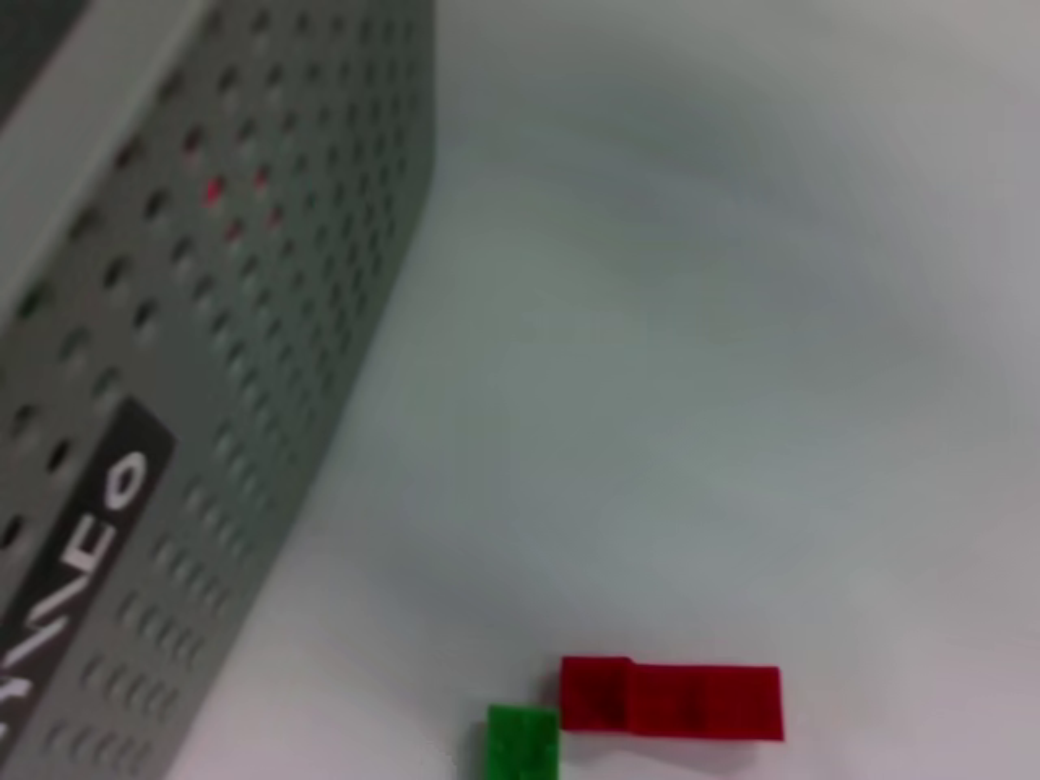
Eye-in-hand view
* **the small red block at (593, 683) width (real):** 0.015 m
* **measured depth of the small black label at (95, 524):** 0.133 m
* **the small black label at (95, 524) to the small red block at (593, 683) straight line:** 0.124 m
